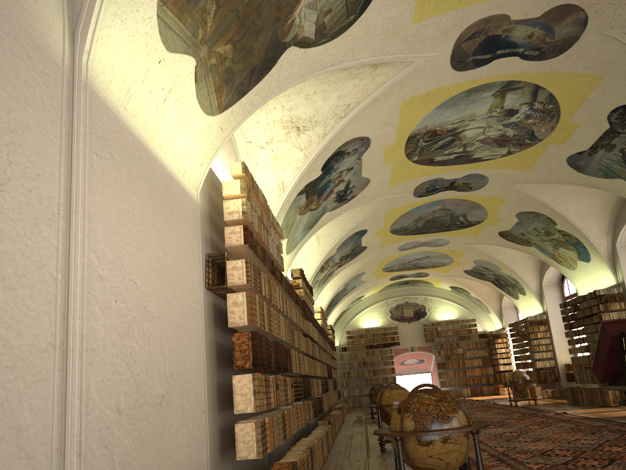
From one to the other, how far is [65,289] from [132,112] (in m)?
2.13

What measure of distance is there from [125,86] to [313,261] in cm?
1454

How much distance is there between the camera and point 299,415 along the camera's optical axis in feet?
37.2

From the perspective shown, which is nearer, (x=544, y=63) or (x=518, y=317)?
(x=544, y=63)

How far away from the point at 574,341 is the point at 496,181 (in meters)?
7.72

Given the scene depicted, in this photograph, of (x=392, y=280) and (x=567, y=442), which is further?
(x=392, y=280)

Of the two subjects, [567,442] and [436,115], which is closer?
[567,442]

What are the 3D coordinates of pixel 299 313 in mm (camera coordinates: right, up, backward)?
(-366, -1870, -15107)

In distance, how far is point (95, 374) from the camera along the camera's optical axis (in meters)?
3.95

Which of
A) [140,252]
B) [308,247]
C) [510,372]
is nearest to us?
[140,252]

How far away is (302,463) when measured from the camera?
24.4 feet

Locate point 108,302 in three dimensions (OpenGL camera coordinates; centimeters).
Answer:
(-162, -45, -429)

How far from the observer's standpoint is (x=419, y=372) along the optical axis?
3797 cm

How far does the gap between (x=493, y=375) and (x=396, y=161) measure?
24.5 metres

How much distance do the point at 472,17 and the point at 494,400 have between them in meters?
22.7

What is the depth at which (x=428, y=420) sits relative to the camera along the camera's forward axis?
562cm

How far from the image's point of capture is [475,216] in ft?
69.3

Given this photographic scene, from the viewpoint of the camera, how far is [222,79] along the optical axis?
6.84 meters

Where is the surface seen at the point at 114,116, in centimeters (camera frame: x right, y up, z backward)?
(-176, 114, -479)

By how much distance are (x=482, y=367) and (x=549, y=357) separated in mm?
10021

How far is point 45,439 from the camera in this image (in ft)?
11.2

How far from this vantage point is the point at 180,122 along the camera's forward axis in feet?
20.7

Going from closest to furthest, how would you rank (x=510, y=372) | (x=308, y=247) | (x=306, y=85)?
(x=306, y=85) → (x=308, y=247) → (x=510, y=372)
